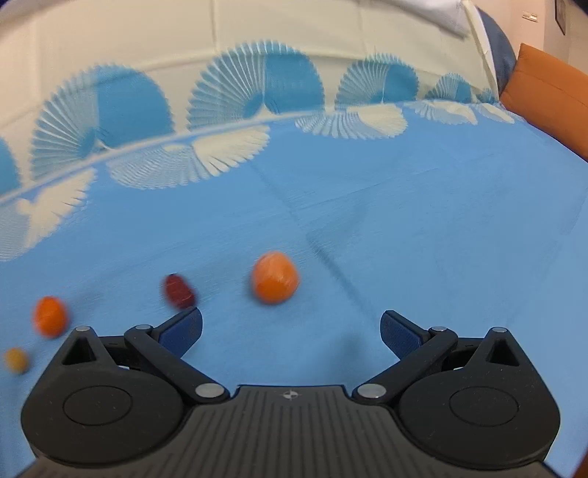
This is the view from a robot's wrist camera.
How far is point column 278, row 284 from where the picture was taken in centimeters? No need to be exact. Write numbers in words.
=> nineteen centimetres
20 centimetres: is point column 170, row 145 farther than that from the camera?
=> yes
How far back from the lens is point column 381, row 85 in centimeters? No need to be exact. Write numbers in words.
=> fifty-four centimetres
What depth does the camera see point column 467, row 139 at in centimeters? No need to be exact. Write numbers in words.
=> forty-four centimetres
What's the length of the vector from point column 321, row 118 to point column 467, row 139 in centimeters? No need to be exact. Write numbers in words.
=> thirty centimetres
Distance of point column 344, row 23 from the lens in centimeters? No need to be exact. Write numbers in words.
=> forty-three centimetres
